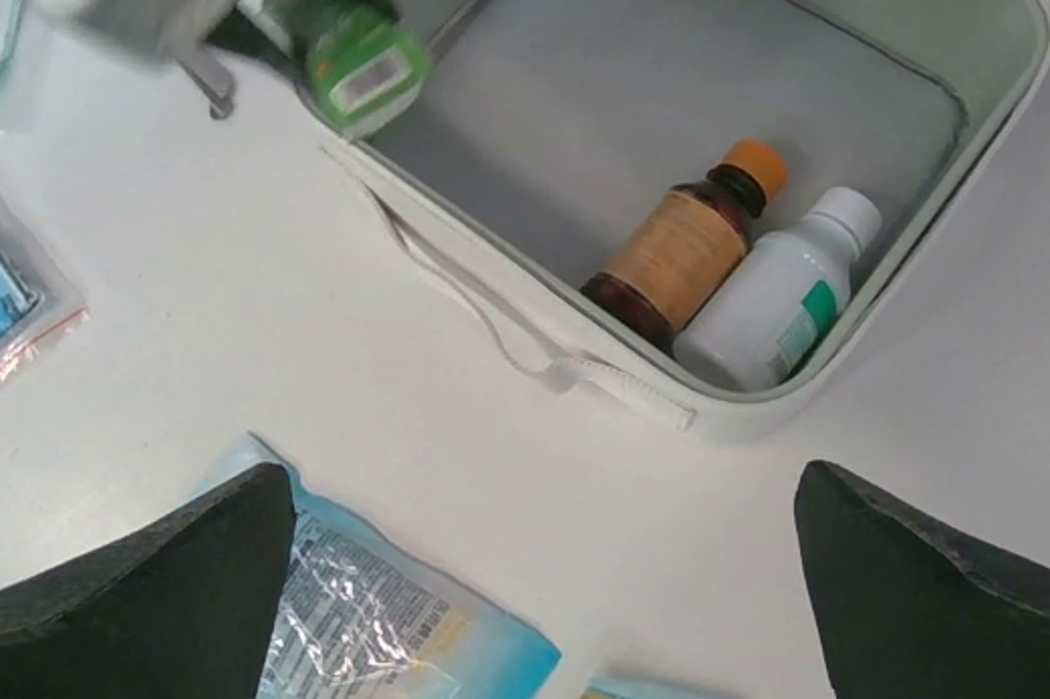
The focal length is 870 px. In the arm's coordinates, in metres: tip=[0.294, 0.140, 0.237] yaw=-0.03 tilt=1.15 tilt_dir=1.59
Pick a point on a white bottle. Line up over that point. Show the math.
White bottle: at (782, 301)
Going straight down, the gripper lands at: (596, 556)
Offset right in the image ≈ 0.077 m
Offset up in the image ≈ 0.097 m
Image right, in the arm's axes = (cos(yaw), sin(yaw)) = (cos(-0.03), sin(-0.03)) = (1.000, -0.030)
Image up, in the arm's axes = (-sin(yaw), cos(yaw)) = (0.030, 1.000)
Move = offset right × image right + offset up × image up = 0.077 × (1.000, -0.030) + 0.097 × (0.030, 1.000) = (0.080, 0.095) m
New position = tip + move = (0.294, 0.140) + (0.080, 0.095) = (0.374, 0.235) m
Distance to move = √(0.080² + 0.095²) = 0.124 m
Lined up already (within 0.02 m)? 0.124 ≥ 0.02, so no
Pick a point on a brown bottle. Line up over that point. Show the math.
Brown bottle: at (680, 250)
Going straight down, the gripper lands at: (596, 556)
Offset right in the image ≈ 0.037 m
Offset up in the image ≈ 0.120 m
Image right, in the arm's axes = (cos(yaw), sin(yaw)) = (cos(-0.03), sin(-0.03)) = (1.000, -0.030)
Image up, in the arm's axes = (-sin(yaw), cos(yaw)) = (0.030, 1.000)
Move = offset right × image right + offset up × image up = 0.037 × (1.000, -0.030) + 0.120 × (0.030, 1.000) = (0.041, 0.119) m
New position = tip + move = (0.294, 0.140) + (0.041, 0.119) = (0.335, 0.259) m
Distance to move = √(0.041² + 0.119²) = 0.126 m
Lined up already (within 0.02 m)? 0.126 ≥ 0.02, so no
